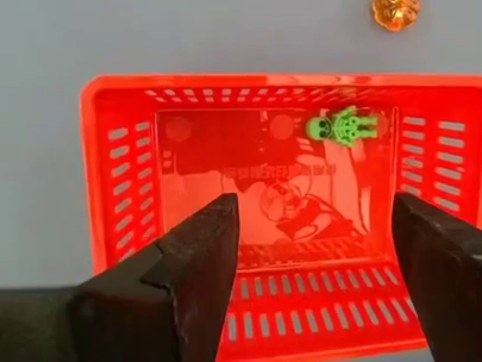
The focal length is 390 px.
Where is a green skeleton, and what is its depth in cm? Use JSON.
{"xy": [338, 129], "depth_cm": 18.8}
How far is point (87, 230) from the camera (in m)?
0.188
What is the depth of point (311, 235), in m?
0.204
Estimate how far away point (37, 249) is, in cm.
18.5
